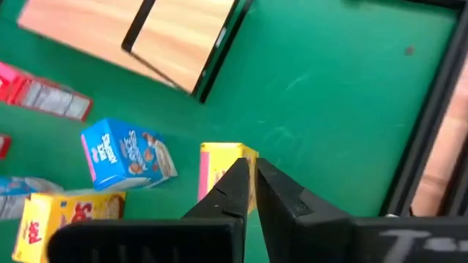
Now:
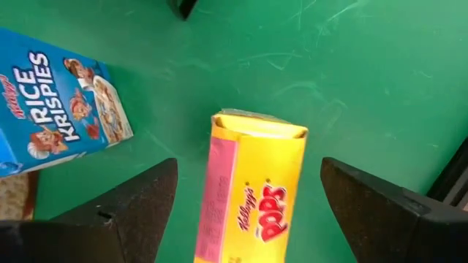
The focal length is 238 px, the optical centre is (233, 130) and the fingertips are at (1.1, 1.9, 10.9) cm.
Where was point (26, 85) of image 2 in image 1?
[128, 144]
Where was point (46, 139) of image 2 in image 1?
[134, 167]
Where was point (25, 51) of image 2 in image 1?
[127, 129]
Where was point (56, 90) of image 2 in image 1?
[138, 147]
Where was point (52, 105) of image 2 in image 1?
[136, 153]
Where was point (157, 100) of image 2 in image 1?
[191, 152]
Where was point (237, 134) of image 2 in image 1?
[210, 148]
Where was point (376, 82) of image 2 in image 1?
[325, 121]
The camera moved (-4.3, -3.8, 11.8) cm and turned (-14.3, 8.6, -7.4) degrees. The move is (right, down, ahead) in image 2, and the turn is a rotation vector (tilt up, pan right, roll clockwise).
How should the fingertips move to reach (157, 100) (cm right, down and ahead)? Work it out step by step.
Same point in image 1: (191, 152)
Lens distortion: small
Corrected for the turn = (191, 152) rotated by (14.3, -8.6, 7.4) degrees = (153, 84)
Disparity in y = 84 - 100 = -16 px
Pixels from centre = 84 - 130 = -46 px
Depth = (focal length * move down - pixels from centre * move ahead) / disparity = (238 * (-3.8) - (-46) * 11.8) / (-16) = (-904.4 - (-542.8)) / (-16) = -361.6 / (-16) = 22.6 cm
Right of the camera = (x - centre x) * depth / focal length = (157 - 233) * 22.6 / 238 = -7.2 cm
Down from the camera = (y - centre y) * depth / focal length = (100 - 130) * 22.6 / 238 = -2.8 cm
Offset = (right, down, depth) - fingertips = (-7.2, -2.8, 22.6) - (1.1, 1.9, 10.9) = (-8.3, -4.7, 11.7) cm
Would closing now pinch that exact spot? no
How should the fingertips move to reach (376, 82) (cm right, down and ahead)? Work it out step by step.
Same point in image 1: (325, 121)
Lens distortion: small
Corrected for the turn = (325, 121) rotated by (14.3, -8.6, 7.4) degrees = (292, 71)
Disparity in x = 292 - 376 = -84 px
Pixels from centre = 292 - 233 = 59 px
Depth = (focal length * move right - pixels from centre * move ahead) / disparity = (238 * (-4.3) - 59 * 11.8) / (-84) = (-1023.4 - 696.2) / (-84) = -1719.6 / (-84) = 20.5 cm
Right of the camera: about 12.5 cm
Down from the camera: about -4.1 cm
Offset = (right, down, depth) - fingertips = (12.5, -4.1, 20.5) - (1.1, 1.9, 10.9) = (11.4, -6.0, 9.6) cm
Would closing now pinch that exact spot? no
